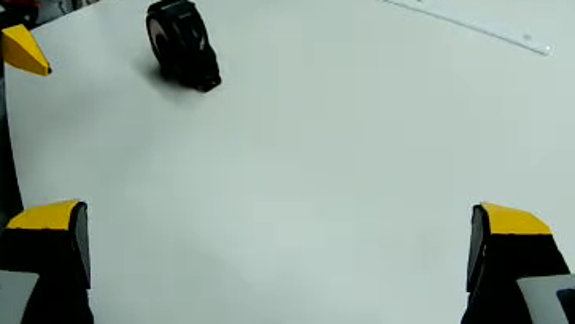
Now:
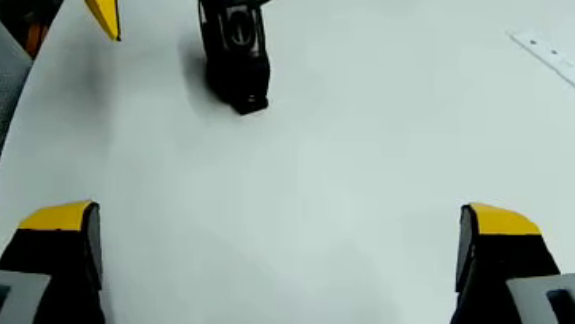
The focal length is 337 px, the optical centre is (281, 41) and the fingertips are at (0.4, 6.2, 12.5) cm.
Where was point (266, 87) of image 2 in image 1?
[217, 68]
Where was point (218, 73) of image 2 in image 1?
[178, 67]
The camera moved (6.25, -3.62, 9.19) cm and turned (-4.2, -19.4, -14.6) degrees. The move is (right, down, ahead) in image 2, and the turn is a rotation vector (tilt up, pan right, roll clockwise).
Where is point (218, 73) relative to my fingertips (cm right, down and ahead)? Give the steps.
Match in image 1: (178, 67)
Lens distortion: small
Corrected for the turn = (178, 67) rotated by (4.2, 19.4, 14.6) degrees = (294, 30)
Shift in x = 294 − 218 = 76 px
Pixels from centre = 294 − 281 = 13 px
Depth = (focal length × move right − pixels from centre × move ahead) ÷ shift = (337 × 6.25 − 13 × 9.19) ÷ 76 = (2106.25 − 119.47) ÷ 76 = 1986.78 ÷ 76 = 26.1 cm
Right of the camera ≈ -5.0 cm
Down from the camera ≈ 2.6 cm
Offset = (right, down, depth) − fingertips = (-5.0, 2.6, 26.1) − (0.4, 6.2, 12.5) = (-5.4, -3.6, 13.6) cm
Would the fingertips close on that exact spot? no
